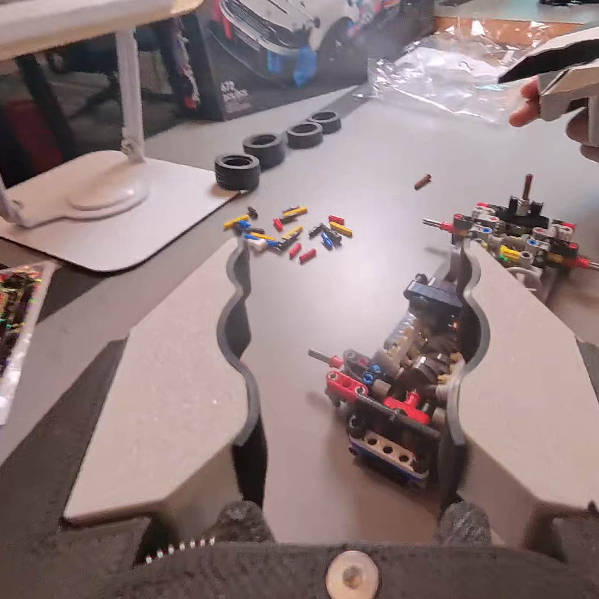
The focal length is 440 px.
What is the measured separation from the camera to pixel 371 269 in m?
0.321

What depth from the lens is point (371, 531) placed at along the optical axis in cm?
18.9

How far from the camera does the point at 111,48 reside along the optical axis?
1998 mm

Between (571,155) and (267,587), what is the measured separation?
49.6 cm

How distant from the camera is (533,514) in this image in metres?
0.059

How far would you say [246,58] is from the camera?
0.556 m

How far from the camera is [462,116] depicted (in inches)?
20.38

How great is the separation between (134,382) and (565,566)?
0.074m

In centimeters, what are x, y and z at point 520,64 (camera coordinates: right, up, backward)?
(15.8, 16.7, -28.2)

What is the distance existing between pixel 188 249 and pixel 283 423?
0.189 meters

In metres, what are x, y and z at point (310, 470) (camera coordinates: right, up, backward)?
(0.008, -0.081, -0.214)

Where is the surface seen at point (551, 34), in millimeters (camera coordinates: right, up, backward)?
(369, 388, -572)

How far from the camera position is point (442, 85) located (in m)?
0.559

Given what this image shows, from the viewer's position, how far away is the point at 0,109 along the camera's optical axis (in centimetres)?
161.7

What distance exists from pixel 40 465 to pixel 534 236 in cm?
30.4

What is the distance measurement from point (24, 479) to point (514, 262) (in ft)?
0.910

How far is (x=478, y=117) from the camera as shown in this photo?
19.61 inches
